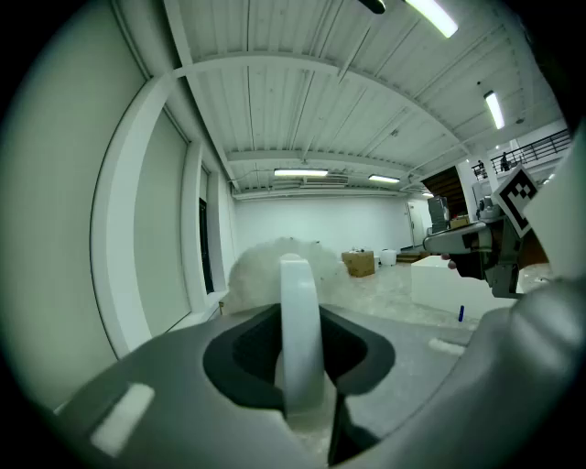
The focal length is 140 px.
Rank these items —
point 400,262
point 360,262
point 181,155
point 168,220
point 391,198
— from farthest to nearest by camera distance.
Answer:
point 391,198, point 400,262, point 360,262, point 181,155, point 168,220

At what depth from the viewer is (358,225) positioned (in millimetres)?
4062

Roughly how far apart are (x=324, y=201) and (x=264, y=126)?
2.641 metres

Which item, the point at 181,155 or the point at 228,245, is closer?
the point at 181,155

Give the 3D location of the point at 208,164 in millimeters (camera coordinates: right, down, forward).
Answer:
(-1372, -1160, 1864)

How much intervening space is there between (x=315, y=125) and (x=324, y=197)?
234.0 cm

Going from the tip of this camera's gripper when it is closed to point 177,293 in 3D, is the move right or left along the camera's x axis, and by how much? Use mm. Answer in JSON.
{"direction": "left", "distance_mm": 1123}

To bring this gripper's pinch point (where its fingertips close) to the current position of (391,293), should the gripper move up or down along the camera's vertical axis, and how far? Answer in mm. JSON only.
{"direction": "down", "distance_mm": 921}

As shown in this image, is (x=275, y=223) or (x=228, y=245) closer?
(x=228, y=245)

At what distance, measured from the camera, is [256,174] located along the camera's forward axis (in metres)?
2.927

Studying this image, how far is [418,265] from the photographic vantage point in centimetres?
147.4

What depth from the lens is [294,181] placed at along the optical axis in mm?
3353

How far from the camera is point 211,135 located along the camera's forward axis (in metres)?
1.430

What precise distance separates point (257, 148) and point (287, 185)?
4.300ft

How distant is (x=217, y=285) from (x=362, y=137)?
138.98 inches

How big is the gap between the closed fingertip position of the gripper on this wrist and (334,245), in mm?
3929

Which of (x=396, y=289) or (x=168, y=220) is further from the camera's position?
(x=396, y=289)

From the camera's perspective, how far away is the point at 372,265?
331.9 cm

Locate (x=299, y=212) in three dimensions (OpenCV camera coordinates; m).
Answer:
(0.161, -0.646, 3.731)

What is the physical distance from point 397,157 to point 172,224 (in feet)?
14.006

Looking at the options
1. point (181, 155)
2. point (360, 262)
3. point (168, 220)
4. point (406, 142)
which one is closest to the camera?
point (168, 220)

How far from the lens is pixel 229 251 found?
2438 millimetres

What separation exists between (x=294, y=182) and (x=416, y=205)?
550.0 centimetres

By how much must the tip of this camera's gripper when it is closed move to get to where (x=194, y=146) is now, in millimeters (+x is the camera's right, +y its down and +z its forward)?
(-1255, -1192, 1220)

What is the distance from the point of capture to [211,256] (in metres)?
1.997

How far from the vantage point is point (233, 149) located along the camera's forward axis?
6.713ft

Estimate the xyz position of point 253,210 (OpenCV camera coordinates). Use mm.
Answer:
(-1057, -685, 3473)
